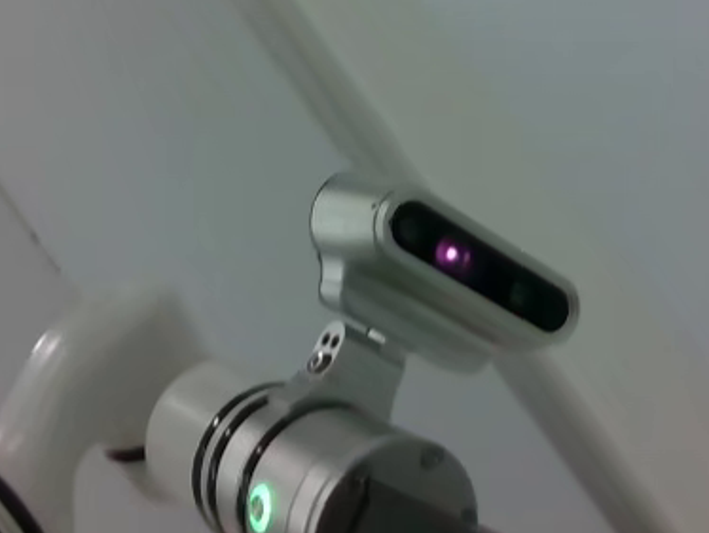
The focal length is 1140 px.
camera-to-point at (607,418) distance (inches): 41
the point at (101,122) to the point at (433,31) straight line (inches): 17
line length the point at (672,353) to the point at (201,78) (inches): 22
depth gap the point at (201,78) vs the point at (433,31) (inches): 11
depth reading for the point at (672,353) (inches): 34
